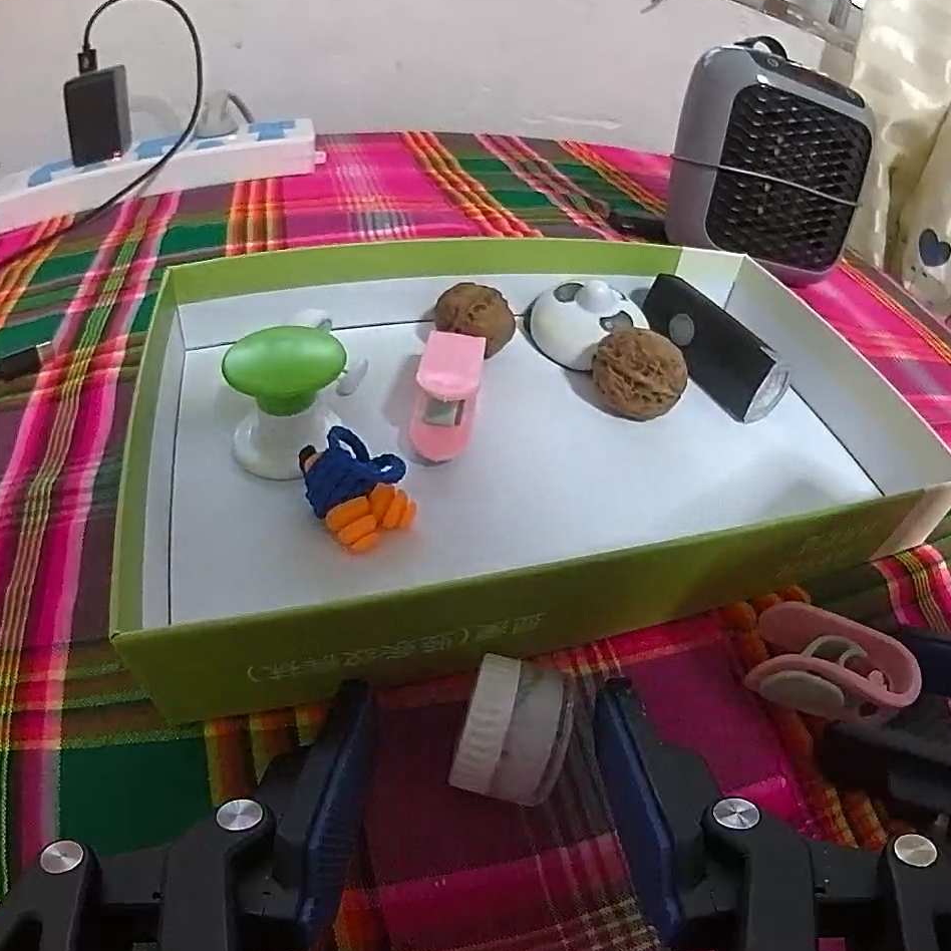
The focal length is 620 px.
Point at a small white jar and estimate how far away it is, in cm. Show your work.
Position in the image: (514, 737)
Edges: (497, 798), (533, 664)
Apparent size = √((533 - 497)² + (798 - 664)²) = 139 px
Real size ≈ 2.5 cm
Distance = focal length · real size / apparent size = 620 · 2.5 / 139 = 11.2 cm
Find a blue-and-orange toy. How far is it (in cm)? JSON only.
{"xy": [353, 490], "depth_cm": 14.3}
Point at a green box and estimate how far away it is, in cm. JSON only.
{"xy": [446, 650], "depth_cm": 12.3}
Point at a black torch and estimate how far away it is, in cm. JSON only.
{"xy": [717, 349], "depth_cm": 20.7}
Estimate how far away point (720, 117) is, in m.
0.237
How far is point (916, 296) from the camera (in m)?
0.614
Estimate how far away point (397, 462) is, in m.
0.149
